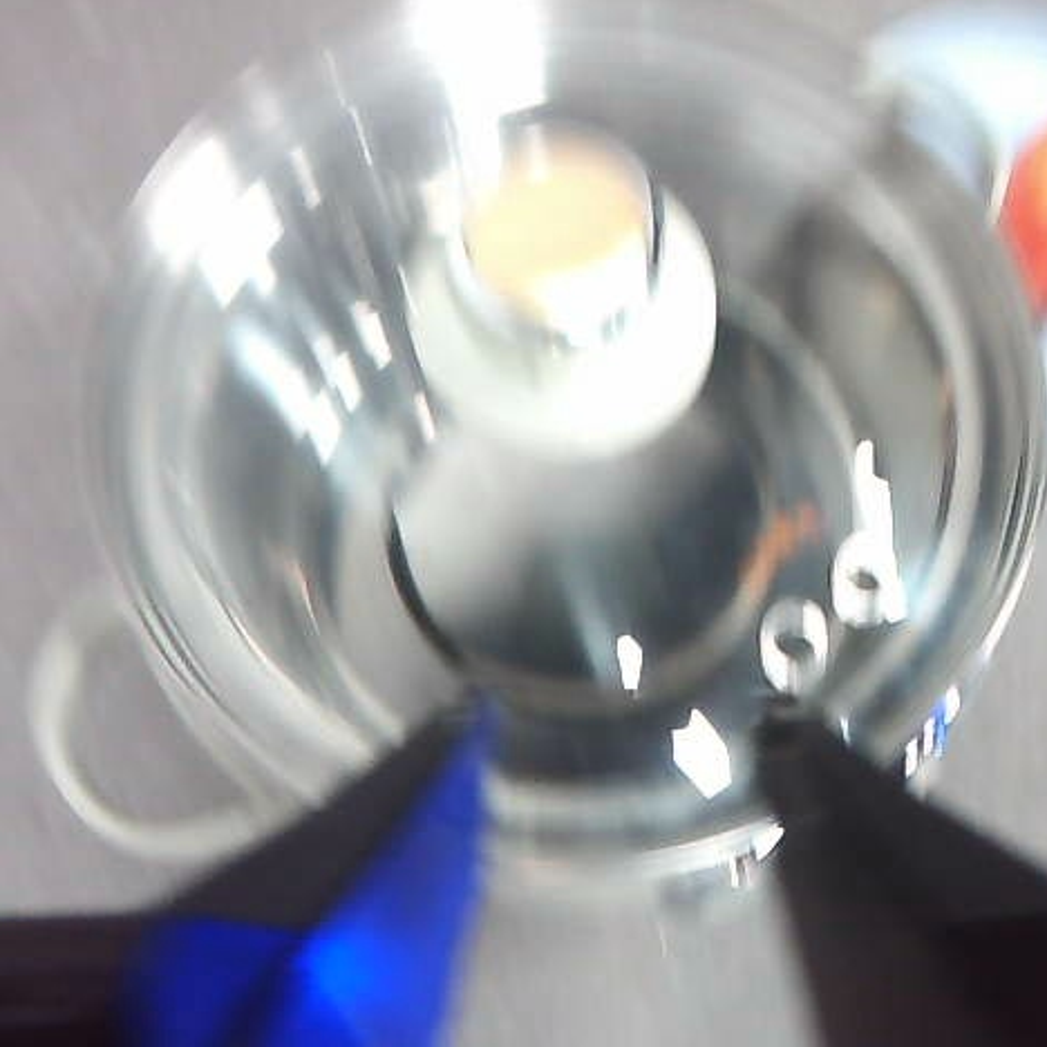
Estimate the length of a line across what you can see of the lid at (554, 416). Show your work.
True size ~ 24.8 cm
Edge pixels: (103, 387), (1043, 448)
Size in pixels = sqrt((1043 - 103)**2 + (448 - 387)**2) = 942 px
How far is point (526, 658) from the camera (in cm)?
36.9
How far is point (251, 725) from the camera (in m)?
0.236
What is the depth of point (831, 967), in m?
0.100
